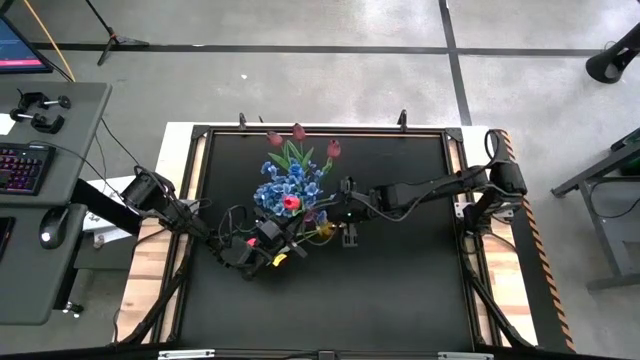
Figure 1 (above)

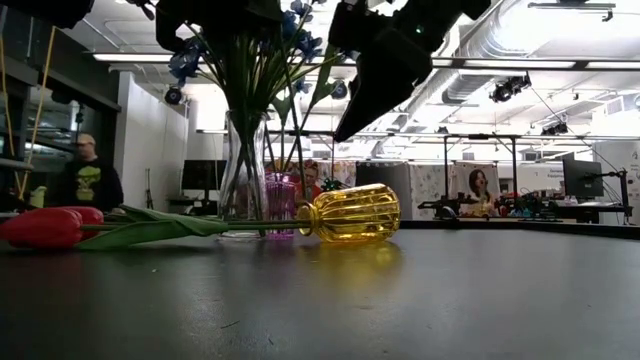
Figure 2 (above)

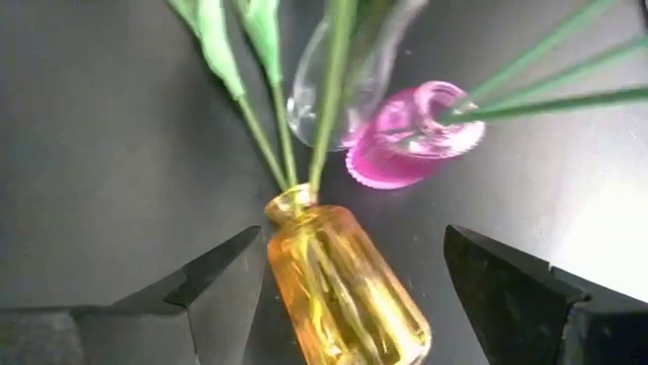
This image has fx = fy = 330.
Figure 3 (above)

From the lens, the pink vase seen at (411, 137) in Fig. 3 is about 7 in away.
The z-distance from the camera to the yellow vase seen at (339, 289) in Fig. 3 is 6 in.
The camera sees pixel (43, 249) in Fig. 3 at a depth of 7 in.
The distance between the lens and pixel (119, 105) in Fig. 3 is 8 in.
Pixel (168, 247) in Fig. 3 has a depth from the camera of 8 in.
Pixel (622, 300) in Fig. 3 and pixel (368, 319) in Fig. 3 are 4 in apart.
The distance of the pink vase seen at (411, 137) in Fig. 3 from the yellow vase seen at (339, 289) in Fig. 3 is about 3 in.
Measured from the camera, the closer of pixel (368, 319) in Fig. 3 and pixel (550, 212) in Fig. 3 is pixel (368, 319) in Fig. 3.
